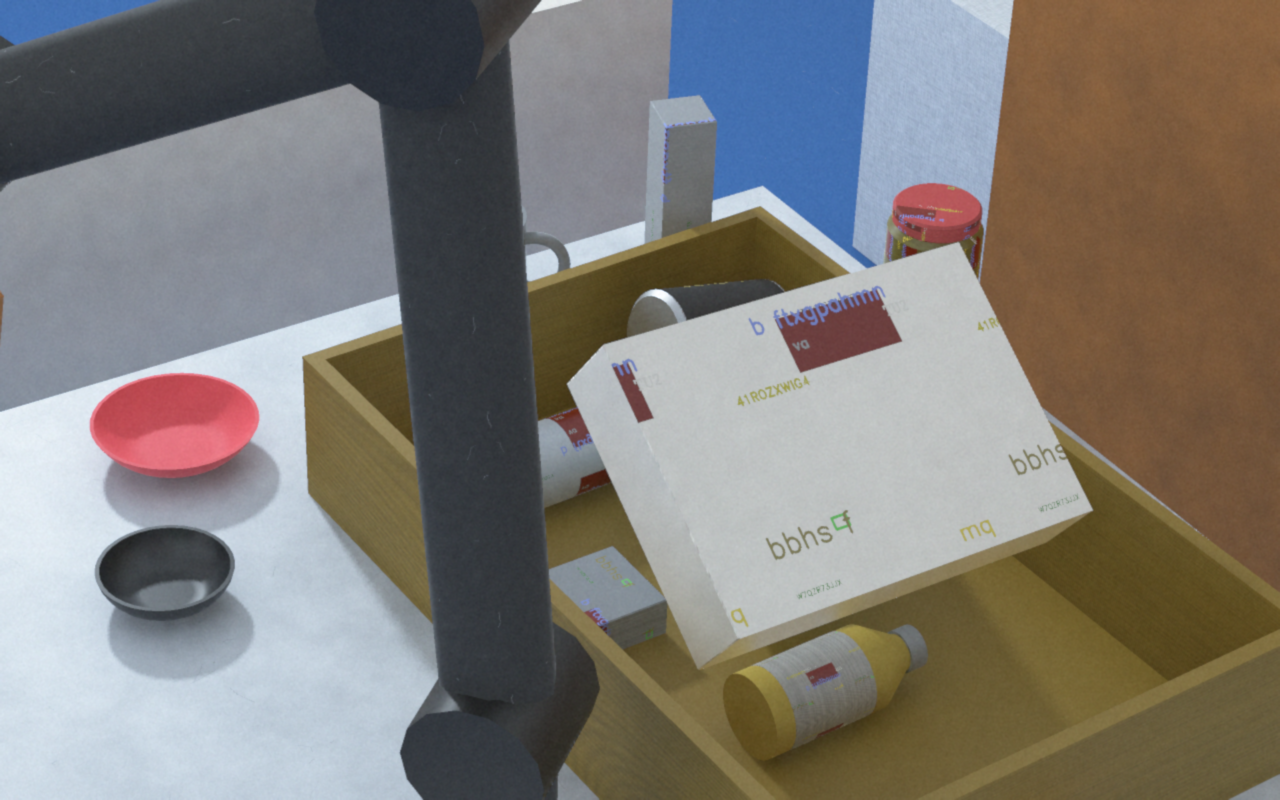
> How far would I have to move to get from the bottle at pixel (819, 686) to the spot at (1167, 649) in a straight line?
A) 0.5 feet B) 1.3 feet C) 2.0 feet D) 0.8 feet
D
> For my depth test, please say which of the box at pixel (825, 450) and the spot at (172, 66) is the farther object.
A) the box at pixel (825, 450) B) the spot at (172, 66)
A
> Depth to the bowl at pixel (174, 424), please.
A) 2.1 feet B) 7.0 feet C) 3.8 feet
B
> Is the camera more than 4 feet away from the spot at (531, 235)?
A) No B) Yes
B
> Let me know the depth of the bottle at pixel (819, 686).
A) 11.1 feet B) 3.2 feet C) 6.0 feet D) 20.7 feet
C
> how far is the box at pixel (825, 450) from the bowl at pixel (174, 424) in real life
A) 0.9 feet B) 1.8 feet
B
